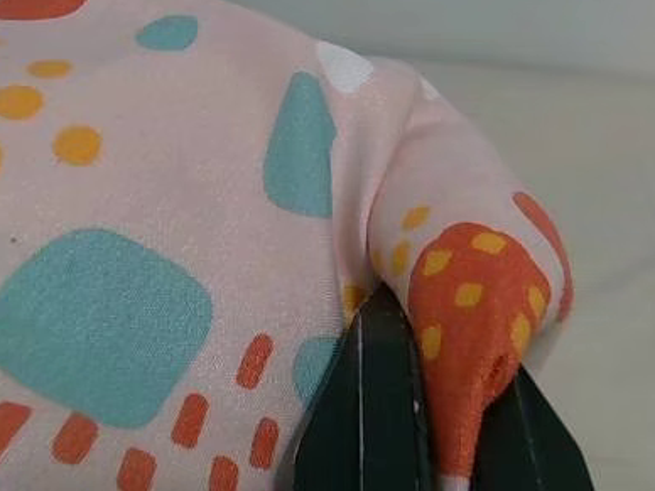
Q1. need distance the spot at <542, 58> to the spot at <524, 318>
(in cm) Number only.
A1. 84.1

Q2. Compared with the spot at <524, 318>, is the spot at <542, 58> closer to the camera?
A2. No.

Q3. Is distance camera to the spot at <304, 183> smaller than 20 centimeters?
A3. Yes.

